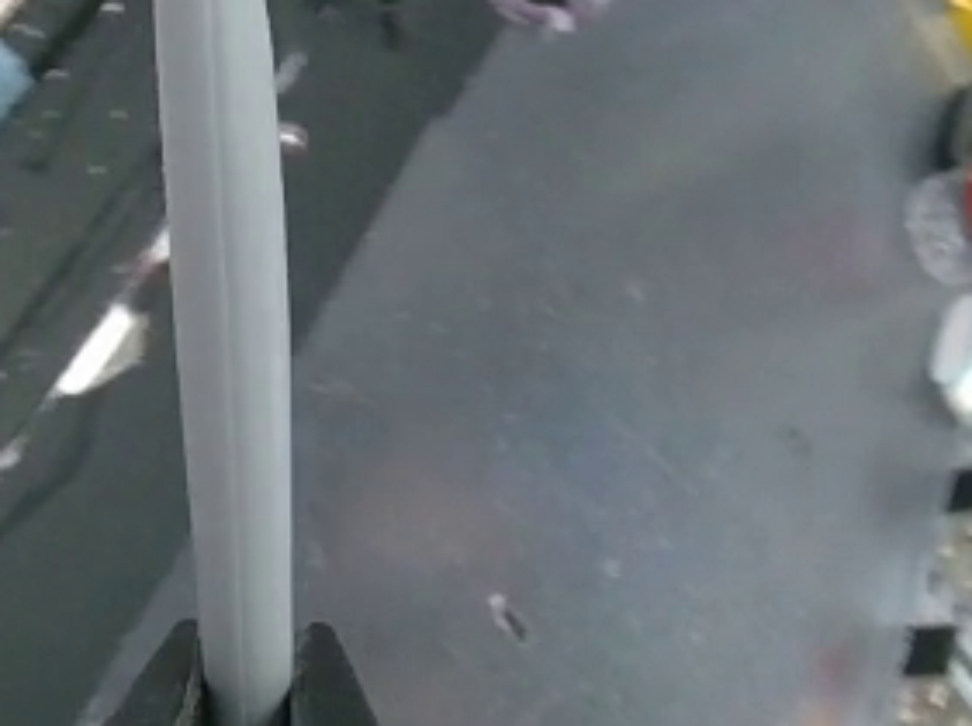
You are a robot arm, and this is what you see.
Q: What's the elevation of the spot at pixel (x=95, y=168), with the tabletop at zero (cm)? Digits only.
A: 0.0
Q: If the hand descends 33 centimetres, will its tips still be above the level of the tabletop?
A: nope
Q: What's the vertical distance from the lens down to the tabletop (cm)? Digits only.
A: 35.9
